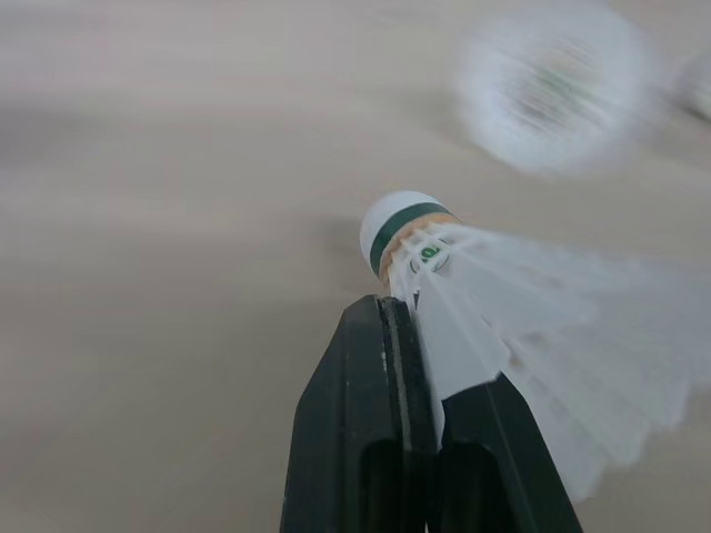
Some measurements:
Query: State how much farther from the camera the point at column 429, row 208 is than the point at column 432, row 411. (Unit: cm) A rough figure will do. Just the number.
Result: 6
Query: State how much farther from the camera the point at column 383, row 260 is than the point at column 430, row 399. (Unit: cm) A rough figure will do. Just the number.
Result: 5
Query: State how much farther from the camera the point at column 394, row 203 is than the point at column 424, row 303. (Unit: cm) A rough figure will do. Just the number.
Result: 4
Query: If I'm looking through this camera, how far away is the point at column 494, row 373 (cm)? A rough figure will do. Just the number.
Result: 7
Query: What is the true 3D distance from the point at column 383, row 260 to the point at column 432, row 411 (cm)? A rough figure will do. Just the number.
Result: 6
